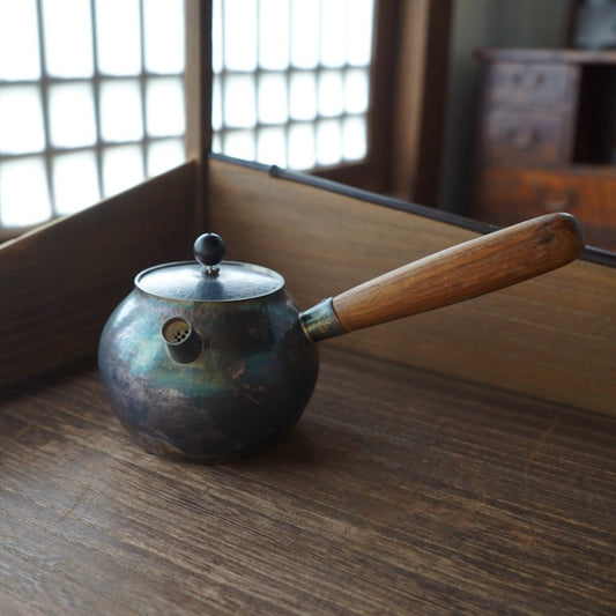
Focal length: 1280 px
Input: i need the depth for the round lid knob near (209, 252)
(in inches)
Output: The depth is 21.4 in.
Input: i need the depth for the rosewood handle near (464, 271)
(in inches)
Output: The depth is 20.1 in.
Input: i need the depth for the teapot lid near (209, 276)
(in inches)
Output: The depth is 21.6 in.
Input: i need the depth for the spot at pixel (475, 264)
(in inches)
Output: The depth is 20.0 in.
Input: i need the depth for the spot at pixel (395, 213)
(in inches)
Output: The depth is 25.7 in.
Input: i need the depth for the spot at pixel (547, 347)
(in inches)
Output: The depth is 24.5 in.
